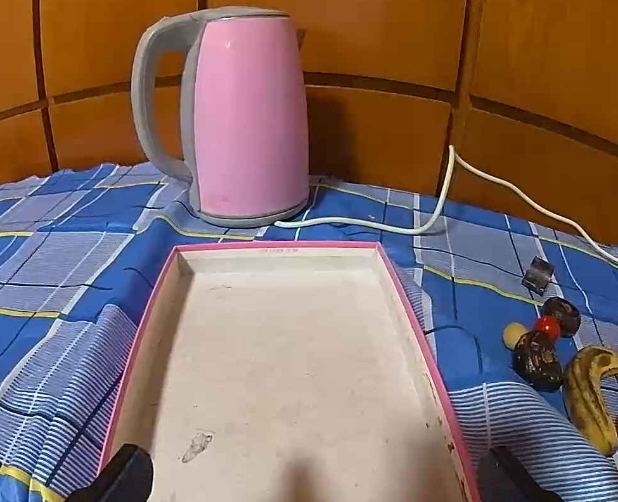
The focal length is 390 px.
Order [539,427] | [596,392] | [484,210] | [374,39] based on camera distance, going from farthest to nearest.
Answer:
[484,210] > [374,39] > [596,392] > [539,427]

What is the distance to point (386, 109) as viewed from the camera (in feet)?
1.758

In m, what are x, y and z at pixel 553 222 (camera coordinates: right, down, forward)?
(0.366, -0.060, 0.509)

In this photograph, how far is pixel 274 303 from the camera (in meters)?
0.319

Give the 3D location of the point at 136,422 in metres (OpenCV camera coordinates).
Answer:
(-0.106, 0.099, 0.201)

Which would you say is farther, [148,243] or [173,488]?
[148,243]

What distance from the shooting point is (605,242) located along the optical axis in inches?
20.52

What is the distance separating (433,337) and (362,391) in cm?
7.6

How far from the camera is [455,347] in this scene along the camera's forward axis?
0.861 ft

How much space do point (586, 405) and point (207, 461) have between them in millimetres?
264

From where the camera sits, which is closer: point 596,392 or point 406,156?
point 596,392

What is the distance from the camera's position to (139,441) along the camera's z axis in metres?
0.194

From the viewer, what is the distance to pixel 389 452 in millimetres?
200

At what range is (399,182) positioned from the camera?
22.91 inches

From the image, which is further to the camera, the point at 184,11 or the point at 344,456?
the point at 184,11

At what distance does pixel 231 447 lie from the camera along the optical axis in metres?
0.199

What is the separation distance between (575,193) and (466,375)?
447 millimetres

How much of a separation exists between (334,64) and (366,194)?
0.199m

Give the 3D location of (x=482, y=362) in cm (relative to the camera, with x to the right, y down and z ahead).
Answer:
(12.1, 7.3, 24.3)

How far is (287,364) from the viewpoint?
260 mm

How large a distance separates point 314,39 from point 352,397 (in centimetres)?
48.6

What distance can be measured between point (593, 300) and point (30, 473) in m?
0.552

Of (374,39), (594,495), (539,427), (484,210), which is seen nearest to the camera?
(594,495)
